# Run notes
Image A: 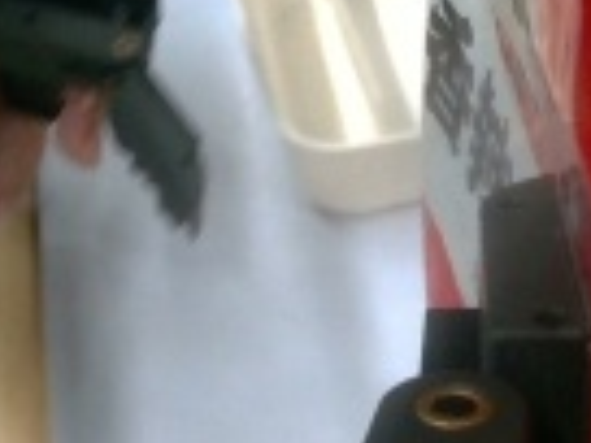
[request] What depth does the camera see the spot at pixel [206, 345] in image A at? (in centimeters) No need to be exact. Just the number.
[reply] 34
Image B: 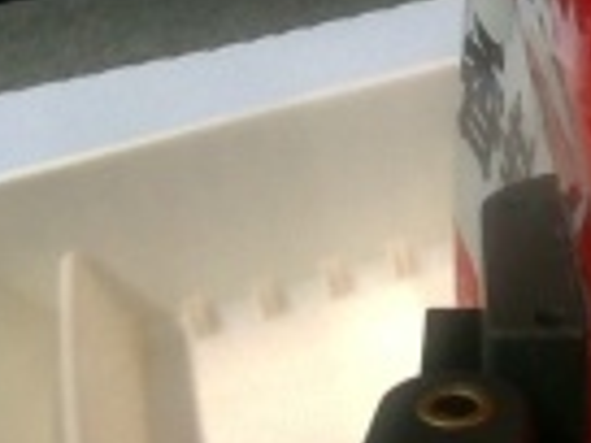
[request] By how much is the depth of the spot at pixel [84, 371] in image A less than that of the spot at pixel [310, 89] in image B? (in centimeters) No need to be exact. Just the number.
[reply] 10
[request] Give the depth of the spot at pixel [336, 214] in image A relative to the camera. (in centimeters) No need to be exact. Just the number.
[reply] 36
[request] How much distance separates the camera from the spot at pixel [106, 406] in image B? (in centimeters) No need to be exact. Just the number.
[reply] 30
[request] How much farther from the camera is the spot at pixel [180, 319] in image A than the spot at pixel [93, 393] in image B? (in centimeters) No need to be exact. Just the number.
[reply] 5
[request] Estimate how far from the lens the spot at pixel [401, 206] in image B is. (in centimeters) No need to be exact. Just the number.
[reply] 33
